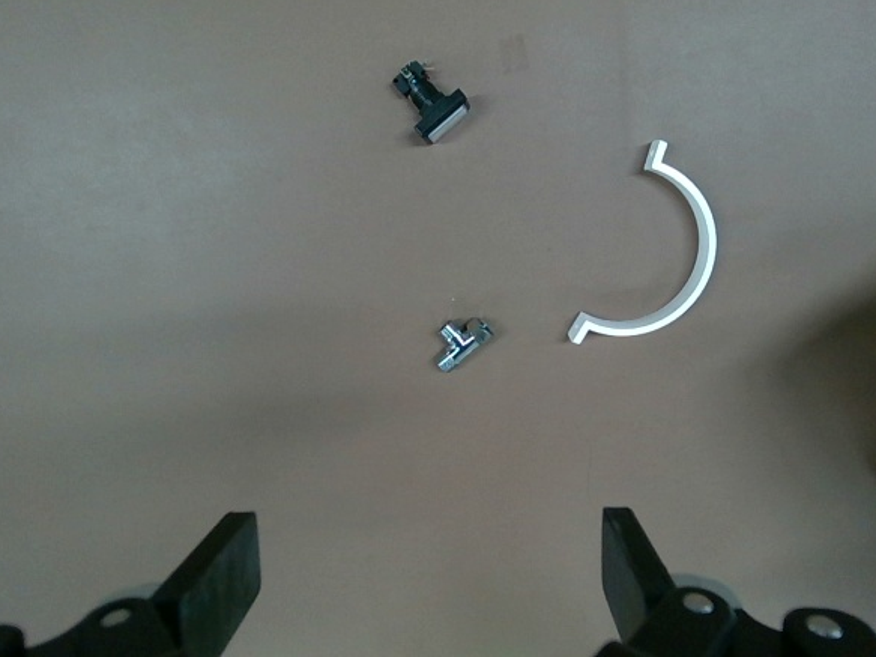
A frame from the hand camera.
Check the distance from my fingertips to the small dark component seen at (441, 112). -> ~0.387m
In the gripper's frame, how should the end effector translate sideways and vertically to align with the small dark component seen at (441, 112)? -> left: 0.015m, up: 0.192m
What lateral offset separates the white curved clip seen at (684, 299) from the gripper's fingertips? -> right: 0.205m
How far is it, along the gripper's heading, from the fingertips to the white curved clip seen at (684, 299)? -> ~0.370m
